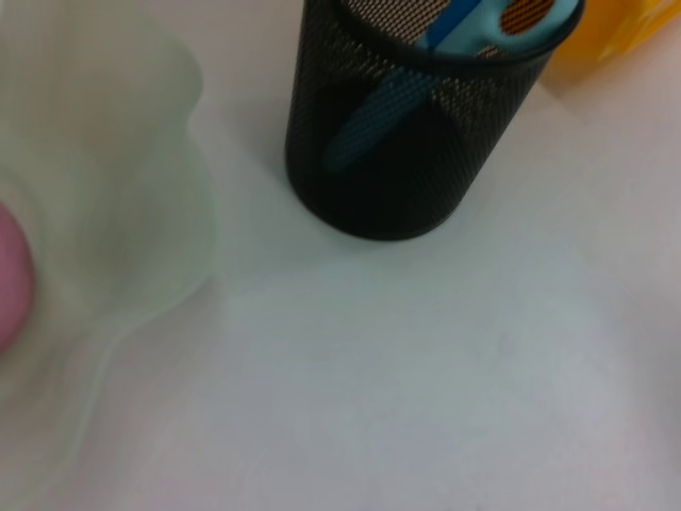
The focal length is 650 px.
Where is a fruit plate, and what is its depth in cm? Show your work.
Pixel: (148, 213)
Opposite edges: (32, 255), (213, 255)
Apparent span = 213 − 32 = 181 px
True span ≈ 6.5 cm
Distance = focal length × true span / apparent span = 650 × 6.5 / 181 = 23.3 cm
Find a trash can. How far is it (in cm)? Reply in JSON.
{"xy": [632, 32], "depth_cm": 27.3}
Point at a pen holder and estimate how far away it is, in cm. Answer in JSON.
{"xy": [394, 150], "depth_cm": 22.5}
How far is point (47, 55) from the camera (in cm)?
26.4
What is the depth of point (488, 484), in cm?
23.1
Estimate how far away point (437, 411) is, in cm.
24.0
